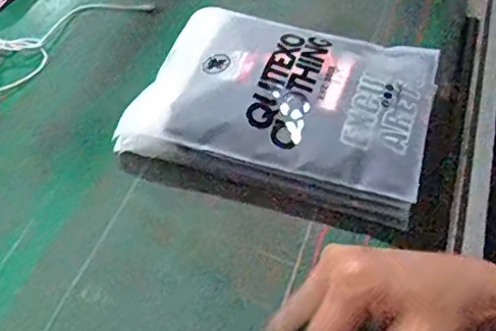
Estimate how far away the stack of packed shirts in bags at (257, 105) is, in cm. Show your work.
Edges: (123, 111), (418, 192)
Actual span ≈ 38.2 cm
Span in pixels = √((418 - 123)² + (192 - 111)²) = 306 px
Focal length ≈ 590 px
Depth = focal length × actual span / span in pixels = 590 × 38.2 / 306 = 73.7 cm
